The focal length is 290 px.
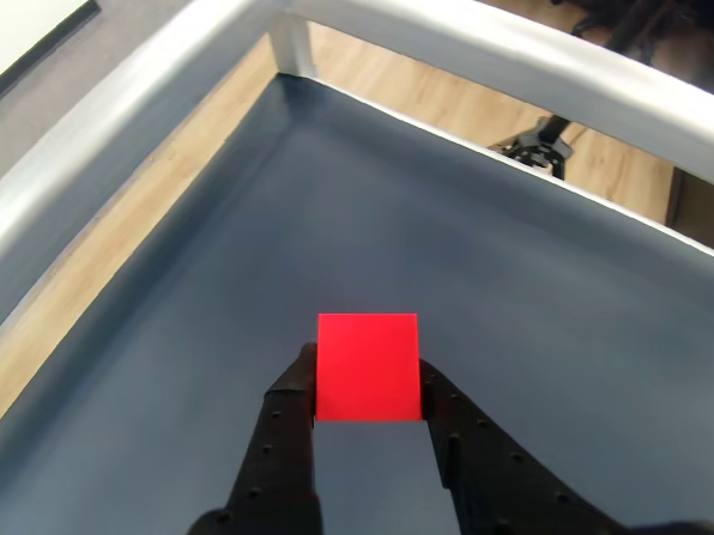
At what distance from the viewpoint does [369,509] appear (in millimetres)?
177

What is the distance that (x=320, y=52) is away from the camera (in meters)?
1.281

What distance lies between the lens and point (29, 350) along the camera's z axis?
911 mm

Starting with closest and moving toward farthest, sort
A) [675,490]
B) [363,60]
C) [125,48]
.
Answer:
[675,490] < [363,60] < [125,48]

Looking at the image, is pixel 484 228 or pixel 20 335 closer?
pixel 484 228

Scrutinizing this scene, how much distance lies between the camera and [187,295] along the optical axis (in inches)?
8.55

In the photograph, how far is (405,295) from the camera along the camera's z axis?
220 millimetres

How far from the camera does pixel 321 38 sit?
130.7 cm

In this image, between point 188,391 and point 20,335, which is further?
point 20,335

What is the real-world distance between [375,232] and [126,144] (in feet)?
0.545

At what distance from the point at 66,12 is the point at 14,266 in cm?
196.5

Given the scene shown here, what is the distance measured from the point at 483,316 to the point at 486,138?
114.1cm

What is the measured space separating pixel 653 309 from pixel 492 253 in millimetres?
123

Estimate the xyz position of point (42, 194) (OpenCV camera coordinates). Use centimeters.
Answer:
(-15.4, -3.6, 14.2)

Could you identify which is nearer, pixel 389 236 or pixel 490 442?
pixel 490 442

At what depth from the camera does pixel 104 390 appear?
7.69 inches

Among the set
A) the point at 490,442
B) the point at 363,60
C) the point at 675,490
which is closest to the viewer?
the point at 490,442

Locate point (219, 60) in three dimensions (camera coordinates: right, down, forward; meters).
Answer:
(-0.090, -0.136, 0.195)

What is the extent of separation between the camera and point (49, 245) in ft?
0.502

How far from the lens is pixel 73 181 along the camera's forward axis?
0.150 metres

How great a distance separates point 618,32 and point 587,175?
2.938 feet

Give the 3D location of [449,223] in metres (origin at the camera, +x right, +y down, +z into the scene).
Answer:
(0.075, -0.035, 0.239)

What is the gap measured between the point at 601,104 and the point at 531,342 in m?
0.157
